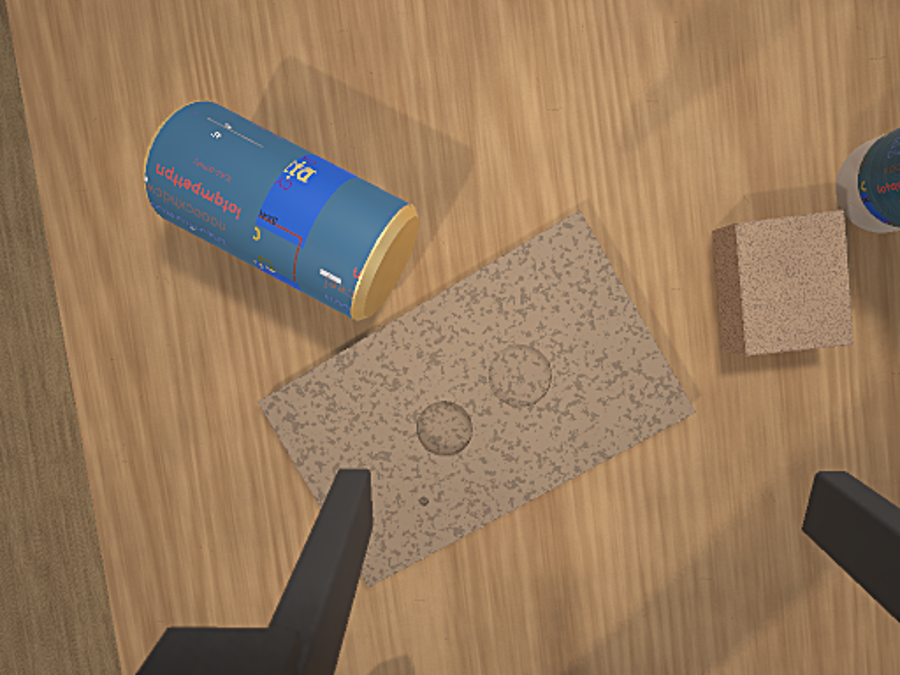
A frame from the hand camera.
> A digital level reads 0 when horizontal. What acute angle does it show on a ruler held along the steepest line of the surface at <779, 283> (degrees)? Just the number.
0
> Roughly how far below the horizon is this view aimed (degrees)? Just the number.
85
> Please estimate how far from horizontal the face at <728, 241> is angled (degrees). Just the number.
89
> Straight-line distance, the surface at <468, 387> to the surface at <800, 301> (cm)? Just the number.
17.6
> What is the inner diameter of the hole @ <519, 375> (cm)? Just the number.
3.6
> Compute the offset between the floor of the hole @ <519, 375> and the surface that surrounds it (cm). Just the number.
0.3
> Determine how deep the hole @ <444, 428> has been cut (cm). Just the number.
0.7
